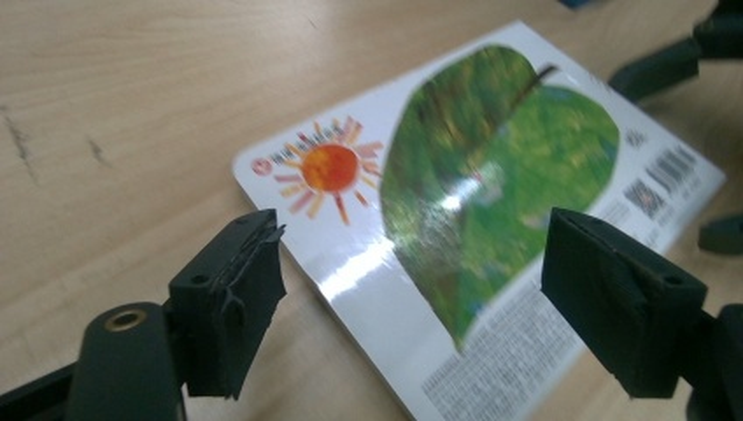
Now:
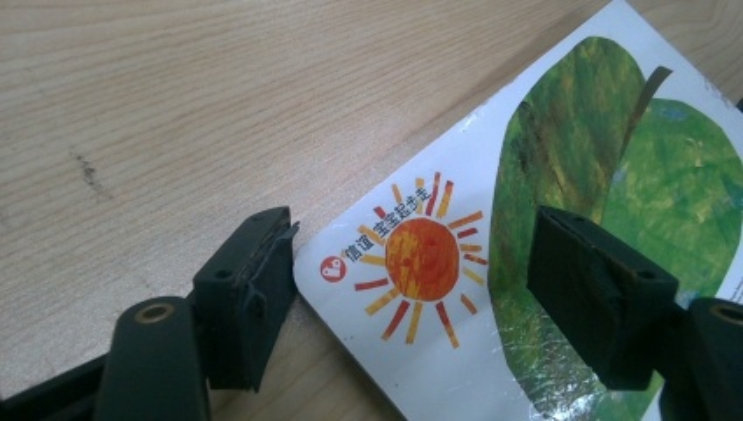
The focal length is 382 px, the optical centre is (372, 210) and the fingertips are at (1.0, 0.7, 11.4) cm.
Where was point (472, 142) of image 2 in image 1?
[380, 101]
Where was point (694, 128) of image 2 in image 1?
[577, 106]
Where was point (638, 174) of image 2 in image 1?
[521, 131]
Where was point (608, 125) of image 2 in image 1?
[498, 98]
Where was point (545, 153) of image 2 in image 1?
[441, 112]
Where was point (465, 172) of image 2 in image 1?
[372, 118]
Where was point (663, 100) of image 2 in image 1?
[550, 87]
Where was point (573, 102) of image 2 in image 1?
[470, 83]
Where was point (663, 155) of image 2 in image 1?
[545, 120]
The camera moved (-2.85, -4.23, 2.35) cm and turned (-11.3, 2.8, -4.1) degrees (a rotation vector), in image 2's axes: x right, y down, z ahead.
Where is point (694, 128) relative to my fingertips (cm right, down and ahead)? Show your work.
Match in image 1: (577, 106)
Lens distortion: small
Corrected for the turn = (577, 106) rotated by (11.3, -2.8, 4.1) degrees = (577, 39)
Parallax in x = 577 − 694 = -117 px
Pixels from centre = 577 − 372 = 205 px
Depth = (focal length × move right − pixels from centre × move ahead) ÷ parallax = (382 × (-2.85) − 205 × 2.35) ÷ (-117) = (-1088.7 − 481.75) ÷ (-117) = -1570.45 ÷ (-117) = 13.4 cm
Right of the camera ≈ 11.5 cm
Down from the camera ≈ -2.9 cm
From the fingertips = (right, down, depth) − fingertips = (11.5, -2.9, 13.4) − (1.0, 0.7, 11.4) = (10.5, -3.6, 2.0) cm
Would the fingertips close on that exact spot? no
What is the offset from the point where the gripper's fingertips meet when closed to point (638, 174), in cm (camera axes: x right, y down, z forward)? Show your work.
Match in image 1: (521, 131)
Lens distortion: small
Corrected for the turn = (521, 131) rotated by (11.3, -2.8, 4.1) degrees = (516, 61)
Parallax in x = 516 − 638 = -122 px
Pixels from centre = 516 − 372 = 144 px
Depth = (focal length × move right − pixels from centre × move ahead) ÷ parallax = (382 × (-2.85) − 144 × 2.35) ÷ (-122) = (-1088.7 − 338.4) ÷ (-122) = -1427.1 ÷ (-122) = 11.7 cm
Right of the camera ≈ 8.3 cm
Down from the camera ≈ -1.1 cm
From the fingertips = (right, down, depth) − fingertips = (8.3, -1.1, 11.7) − (1.0, 0.7, 11.4) = (7.3, -1.8, 0.3) cm
Would the fingertips close on that exact spot? no
